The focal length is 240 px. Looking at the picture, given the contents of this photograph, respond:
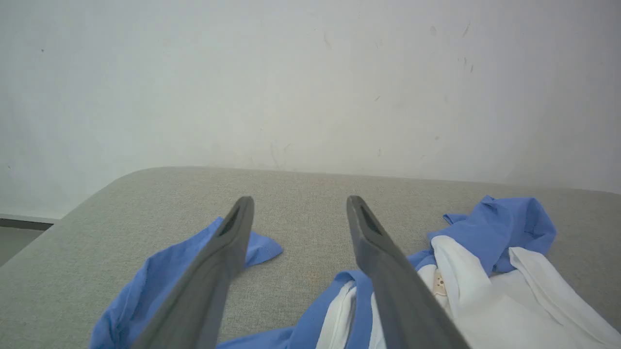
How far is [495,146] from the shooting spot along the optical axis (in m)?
0.56

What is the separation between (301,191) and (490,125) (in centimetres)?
47.6

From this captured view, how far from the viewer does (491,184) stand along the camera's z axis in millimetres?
433

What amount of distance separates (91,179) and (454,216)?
3.046 ft

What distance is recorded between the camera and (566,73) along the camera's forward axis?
47.1 cm

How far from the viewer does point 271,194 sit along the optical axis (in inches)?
15.10

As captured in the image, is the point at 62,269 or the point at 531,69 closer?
the point at 62,269

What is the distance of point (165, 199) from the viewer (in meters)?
0.37

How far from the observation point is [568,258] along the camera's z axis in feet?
0.87

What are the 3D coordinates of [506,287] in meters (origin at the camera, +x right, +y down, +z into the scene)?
(0.194, 0.116, 0.226)

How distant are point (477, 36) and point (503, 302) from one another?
483mm

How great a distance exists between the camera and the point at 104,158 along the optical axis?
65.6cm

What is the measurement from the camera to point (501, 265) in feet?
0.80

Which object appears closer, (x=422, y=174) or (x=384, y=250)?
(x=384, y=250)

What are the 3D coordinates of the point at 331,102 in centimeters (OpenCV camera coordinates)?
(5.2, -15.1, 53.6)

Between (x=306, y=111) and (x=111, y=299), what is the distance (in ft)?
1.50

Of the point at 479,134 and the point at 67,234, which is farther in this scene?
the point at 479,134

